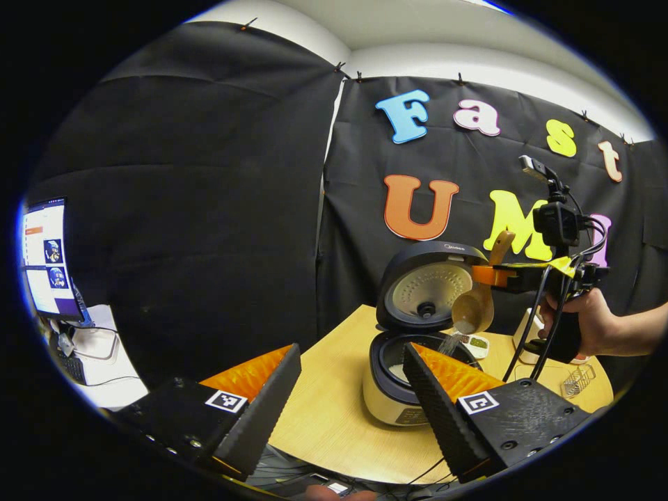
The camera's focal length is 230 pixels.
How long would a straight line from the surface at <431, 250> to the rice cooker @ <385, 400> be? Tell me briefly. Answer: About 28.7cm.
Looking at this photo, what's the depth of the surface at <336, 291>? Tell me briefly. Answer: About 103.9cm from the camera.
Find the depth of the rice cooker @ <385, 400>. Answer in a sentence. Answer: The camera is 27.1cm from the rice cooker @ <385, 400>.
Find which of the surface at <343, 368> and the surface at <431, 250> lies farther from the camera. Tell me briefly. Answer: Probably the surface at <343, 368>.
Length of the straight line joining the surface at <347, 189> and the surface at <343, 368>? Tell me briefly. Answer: Approximately 79.1cm.
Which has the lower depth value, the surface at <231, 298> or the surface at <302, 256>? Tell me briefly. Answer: The surface at <231, 298>, it seems.
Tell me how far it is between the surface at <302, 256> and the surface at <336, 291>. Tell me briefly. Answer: 25.3cm
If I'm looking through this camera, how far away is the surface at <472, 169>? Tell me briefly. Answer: 73.6cm, roughly.
